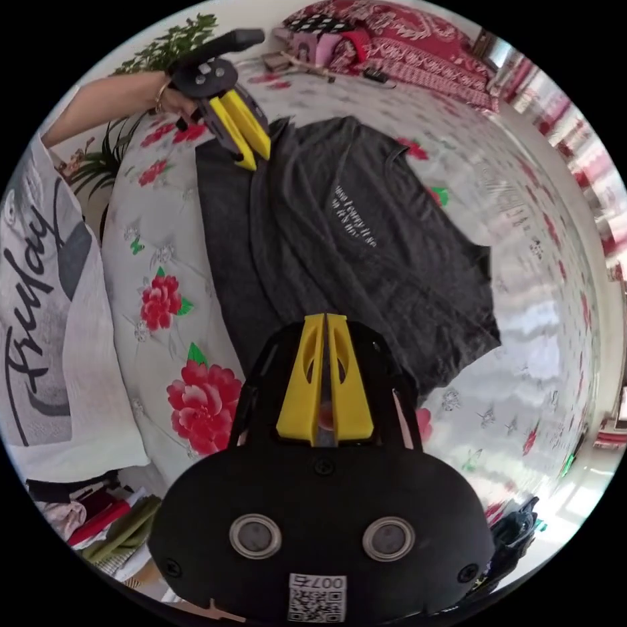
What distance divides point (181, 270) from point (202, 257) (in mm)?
40

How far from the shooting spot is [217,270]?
232mm

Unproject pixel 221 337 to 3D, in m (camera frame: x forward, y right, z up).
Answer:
(0.234, -0.124, -0.031)

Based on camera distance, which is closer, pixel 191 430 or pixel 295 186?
pixel 191 430

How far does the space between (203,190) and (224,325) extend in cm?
24.6

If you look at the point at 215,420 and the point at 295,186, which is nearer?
the point at 215,420

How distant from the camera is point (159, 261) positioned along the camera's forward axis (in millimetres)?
246

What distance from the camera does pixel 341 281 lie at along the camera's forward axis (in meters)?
0.24

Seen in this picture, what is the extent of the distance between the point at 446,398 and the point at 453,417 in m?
0.04

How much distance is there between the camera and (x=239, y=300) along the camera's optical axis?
226mm

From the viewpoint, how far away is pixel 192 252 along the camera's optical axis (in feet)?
0.82

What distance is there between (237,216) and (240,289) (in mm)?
117

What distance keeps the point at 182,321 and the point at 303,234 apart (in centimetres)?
21.2

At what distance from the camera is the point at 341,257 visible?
9.69 inches

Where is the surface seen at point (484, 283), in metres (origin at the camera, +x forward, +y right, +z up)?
(0.248, 0.304, 0.058)

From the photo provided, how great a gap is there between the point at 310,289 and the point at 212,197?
232 millimetres

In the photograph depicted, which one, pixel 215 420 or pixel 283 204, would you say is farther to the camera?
pixel 283 204

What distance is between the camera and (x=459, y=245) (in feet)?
0.85

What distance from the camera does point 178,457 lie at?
0.20m

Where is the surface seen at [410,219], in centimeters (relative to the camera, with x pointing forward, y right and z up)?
(26.1, 15.6, 15.5)

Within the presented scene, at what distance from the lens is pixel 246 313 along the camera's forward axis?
0.22 meters
